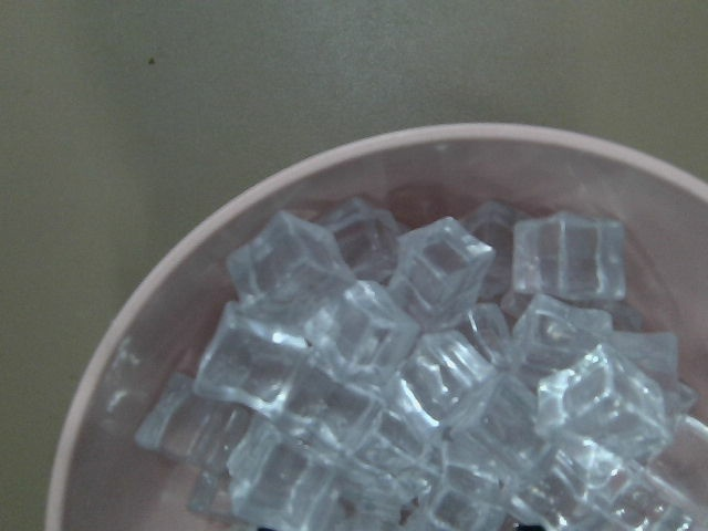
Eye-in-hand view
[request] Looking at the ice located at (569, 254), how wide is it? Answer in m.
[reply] 0.031
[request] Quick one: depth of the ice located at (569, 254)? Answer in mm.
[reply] 148
